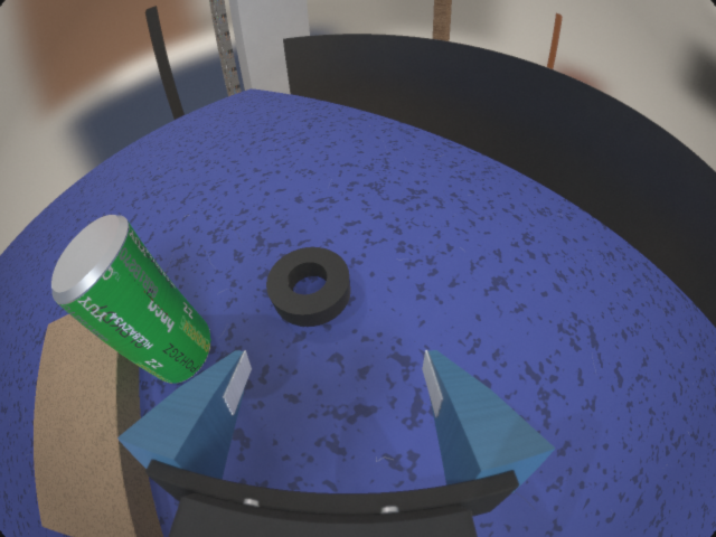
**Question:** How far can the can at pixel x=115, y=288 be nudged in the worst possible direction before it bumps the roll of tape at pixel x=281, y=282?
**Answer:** 6 centimetres.

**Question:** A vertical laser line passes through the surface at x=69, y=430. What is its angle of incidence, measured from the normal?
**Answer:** 0 degrees.

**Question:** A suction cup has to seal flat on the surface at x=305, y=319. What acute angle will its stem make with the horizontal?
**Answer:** 2 degrees.

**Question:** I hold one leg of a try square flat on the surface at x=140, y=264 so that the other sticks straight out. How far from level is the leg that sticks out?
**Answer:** 0 degrees.

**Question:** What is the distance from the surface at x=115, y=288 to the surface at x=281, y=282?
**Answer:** 13 centimetres.

